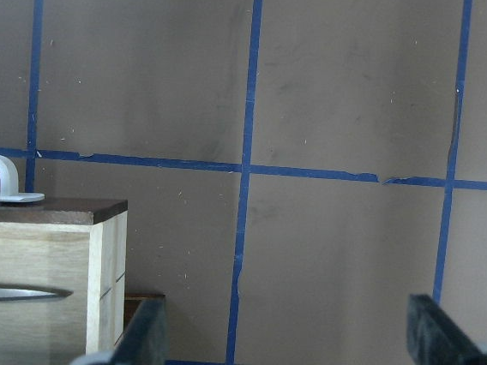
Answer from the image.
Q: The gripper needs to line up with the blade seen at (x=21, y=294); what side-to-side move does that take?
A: Left by 21 centimeters.
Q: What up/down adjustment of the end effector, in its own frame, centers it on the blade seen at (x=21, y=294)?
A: Down by 7 centimeters.
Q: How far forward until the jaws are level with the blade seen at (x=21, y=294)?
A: 17 centimeters.
